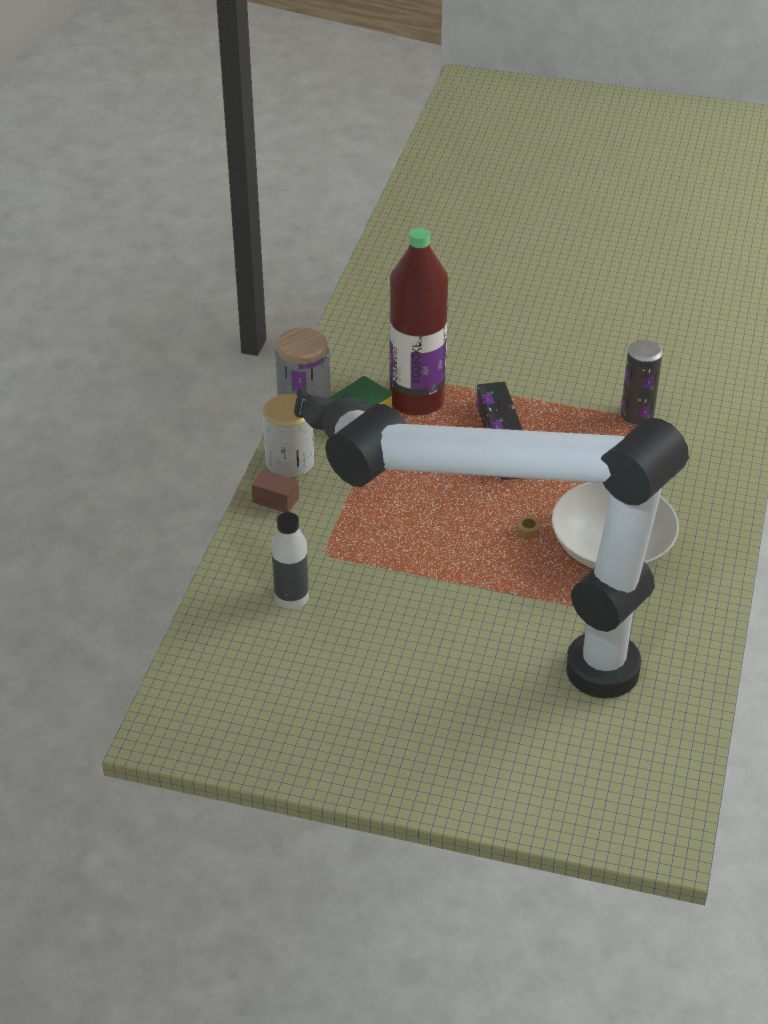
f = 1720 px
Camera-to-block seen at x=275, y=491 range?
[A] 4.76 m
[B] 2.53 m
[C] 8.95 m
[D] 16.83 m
B
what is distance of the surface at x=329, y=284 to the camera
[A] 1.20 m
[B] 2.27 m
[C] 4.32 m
C
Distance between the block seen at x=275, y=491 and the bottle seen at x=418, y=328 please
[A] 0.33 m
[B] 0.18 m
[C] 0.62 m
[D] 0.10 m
A
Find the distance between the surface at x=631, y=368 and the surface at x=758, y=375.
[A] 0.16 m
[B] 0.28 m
B
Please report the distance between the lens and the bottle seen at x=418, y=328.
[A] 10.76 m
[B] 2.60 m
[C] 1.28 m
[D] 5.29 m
B
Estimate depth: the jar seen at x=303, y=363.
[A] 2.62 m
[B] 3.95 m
A
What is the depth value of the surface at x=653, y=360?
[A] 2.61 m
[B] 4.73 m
A
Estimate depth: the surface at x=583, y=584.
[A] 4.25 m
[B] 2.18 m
B
